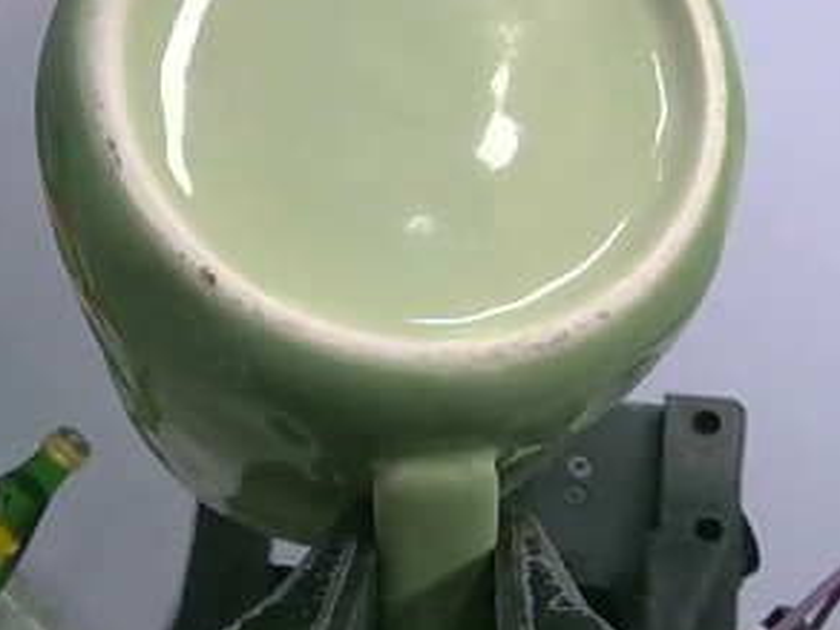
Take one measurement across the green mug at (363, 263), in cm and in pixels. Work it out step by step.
Actual size ≈ 6.4 cm
Edge pixels: (39, 113), (632, 387)
Size in pixels = √((632 - 39)² + (387 - 113)²) = 653 px
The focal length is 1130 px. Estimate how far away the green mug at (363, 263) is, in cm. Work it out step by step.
Depth = focal length · actual size / size in pixels = 1130 · 6.4 / 653 = 11.1 cm
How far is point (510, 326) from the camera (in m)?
0.11
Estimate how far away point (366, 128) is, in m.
0.11
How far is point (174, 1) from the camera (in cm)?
10.6
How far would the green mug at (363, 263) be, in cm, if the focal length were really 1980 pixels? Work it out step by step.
Depth = focal length · actual size / size in pixels = 1980 · 6.4 / 653 = 19.4 cm
